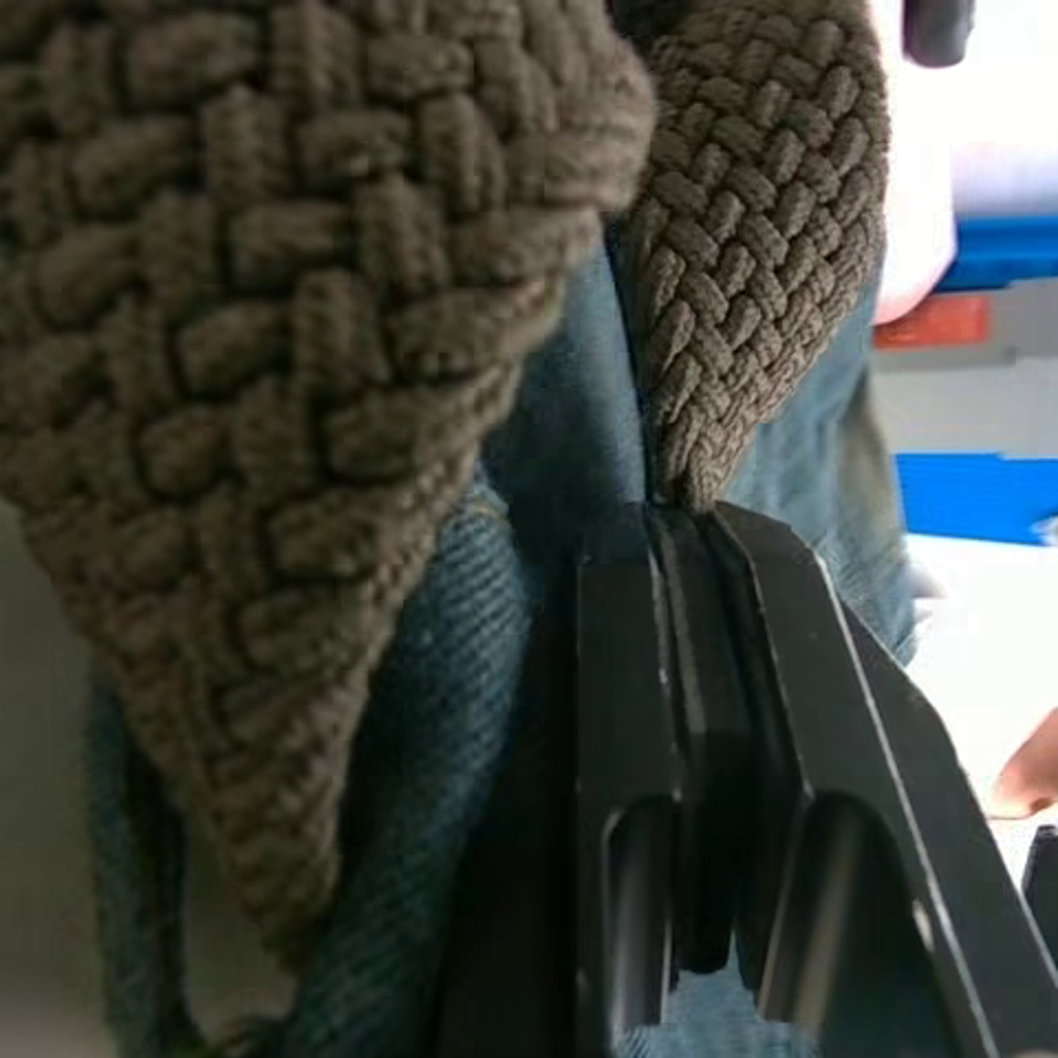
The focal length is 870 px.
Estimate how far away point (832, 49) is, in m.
0.084
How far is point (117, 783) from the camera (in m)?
0.063
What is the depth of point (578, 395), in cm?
8.5
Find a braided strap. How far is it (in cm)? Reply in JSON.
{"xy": [754, 232], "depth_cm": 8.3}
